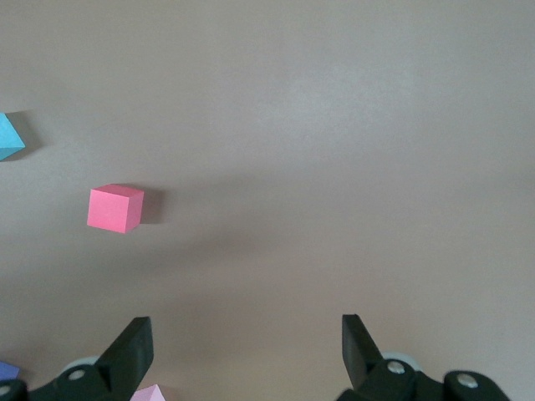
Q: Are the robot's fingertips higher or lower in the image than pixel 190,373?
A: higher
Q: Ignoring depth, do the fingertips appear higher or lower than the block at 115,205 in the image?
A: lower
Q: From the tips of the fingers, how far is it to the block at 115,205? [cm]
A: 40.4 cm
